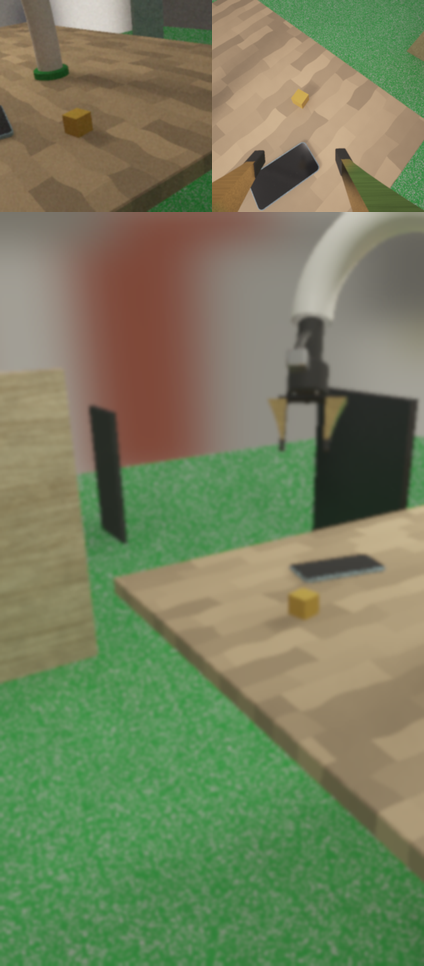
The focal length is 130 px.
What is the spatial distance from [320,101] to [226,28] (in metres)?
0.45

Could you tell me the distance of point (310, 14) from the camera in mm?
1754

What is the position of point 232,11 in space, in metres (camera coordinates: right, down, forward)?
(-0.338, -0.372, 0.486)

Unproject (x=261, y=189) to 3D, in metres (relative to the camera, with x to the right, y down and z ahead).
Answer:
(-0.121, 0.178, 0.268)

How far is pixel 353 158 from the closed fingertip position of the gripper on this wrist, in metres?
0.23

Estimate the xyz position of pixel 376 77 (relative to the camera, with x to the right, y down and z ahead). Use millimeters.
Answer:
(611, -304, 1404)

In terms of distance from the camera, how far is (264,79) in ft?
1.23

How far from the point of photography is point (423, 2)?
1.85 m

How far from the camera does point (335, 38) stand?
1.60m

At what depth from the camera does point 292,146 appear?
30.9 cm

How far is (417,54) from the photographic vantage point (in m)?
1.48

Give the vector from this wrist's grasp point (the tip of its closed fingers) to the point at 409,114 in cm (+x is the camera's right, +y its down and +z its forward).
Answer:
(24.7, -2.0, 23.7)

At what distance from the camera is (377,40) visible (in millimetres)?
1590

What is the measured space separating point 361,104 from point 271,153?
26.1cm

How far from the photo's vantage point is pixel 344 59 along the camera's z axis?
1.48 meters

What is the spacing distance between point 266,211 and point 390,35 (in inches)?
78.43

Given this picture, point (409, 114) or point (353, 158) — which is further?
point (409, 114)

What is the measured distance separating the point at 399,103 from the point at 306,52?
1.003 ft

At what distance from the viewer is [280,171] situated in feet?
0.92

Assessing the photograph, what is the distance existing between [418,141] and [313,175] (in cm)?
25.8

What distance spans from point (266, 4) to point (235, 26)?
6.084 feet
